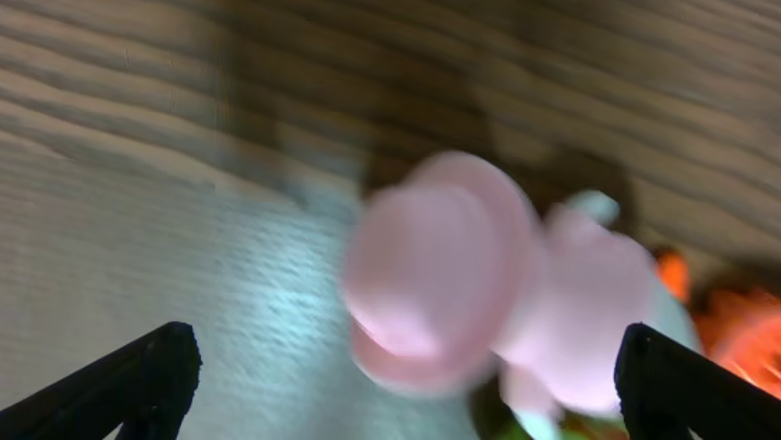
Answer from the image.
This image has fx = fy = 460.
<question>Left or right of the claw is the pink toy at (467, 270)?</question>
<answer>right</answer>
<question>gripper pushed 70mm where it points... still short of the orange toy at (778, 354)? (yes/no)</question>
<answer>no</answer>
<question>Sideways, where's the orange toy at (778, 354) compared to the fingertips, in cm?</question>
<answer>13.1cm right</answer>
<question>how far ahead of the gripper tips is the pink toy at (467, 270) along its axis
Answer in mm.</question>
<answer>18mm</answer>
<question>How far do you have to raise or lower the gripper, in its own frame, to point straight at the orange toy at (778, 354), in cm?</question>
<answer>4.8cm down</answer>
